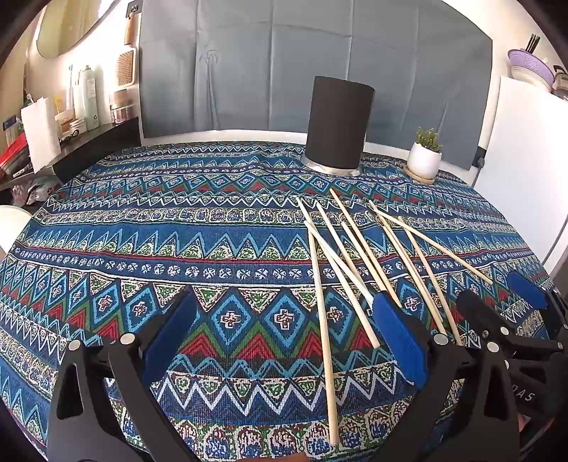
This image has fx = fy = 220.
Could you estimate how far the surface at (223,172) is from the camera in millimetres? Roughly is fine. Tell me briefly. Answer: The depth at the surface at (223,172) is 326 millimetres.
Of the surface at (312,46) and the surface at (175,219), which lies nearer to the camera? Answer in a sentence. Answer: The surface at (312,46) and the surface at (175,219) differ in depth, and the closer of them is the surface at (175,219).
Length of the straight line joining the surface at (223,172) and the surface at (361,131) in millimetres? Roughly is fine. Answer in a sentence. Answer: The actual distance between the surface at (223,172) and the surface at (361,131) is close to 237 millimetres.
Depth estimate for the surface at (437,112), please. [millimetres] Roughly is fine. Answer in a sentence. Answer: The estimated depth of the surface at (437,112) from the camera is 497 millimetres.
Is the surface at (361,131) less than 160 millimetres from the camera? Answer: no
